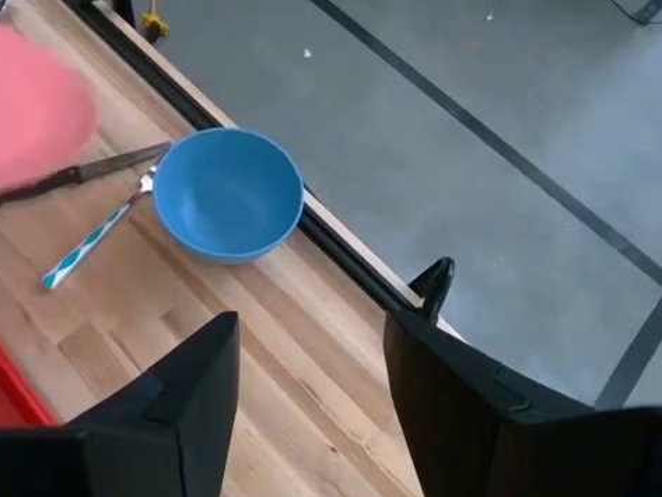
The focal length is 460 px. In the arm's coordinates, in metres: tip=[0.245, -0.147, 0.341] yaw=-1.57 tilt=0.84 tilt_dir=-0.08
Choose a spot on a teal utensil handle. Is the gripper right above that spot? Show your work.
Teal utensil handle: at (65, 268)
Going straight down, the gripper lands at: (245, 443)
Error right in the picture ≈ -0.189 m
Error up in the picture ≈ 0.160 m
Picture right, in the arm's axes = (cos(yaw), sin(yaw)) = (cos(-1.57), sin(-1.57)) = (0.001, -1.000)
Picture up, in the arm's axes = (-sin(yaw), cos(yaw)) = (1.000, 0.001)
Move = error right × picture right + error up × picture up = -0.189 × (0.001, -1.000) + 0.160 × (1.000, 0.001) = (0.160, 0.189) m
New position = tip + move = (0.245, -0.147) + (0.160, 0.189) = (0.405, 0.042) m
Distance to move = √(0.160² + 0.189²) = 0.248 m
Lined up (within 0.02 m)? 0.248 ≥ 0.02, so no
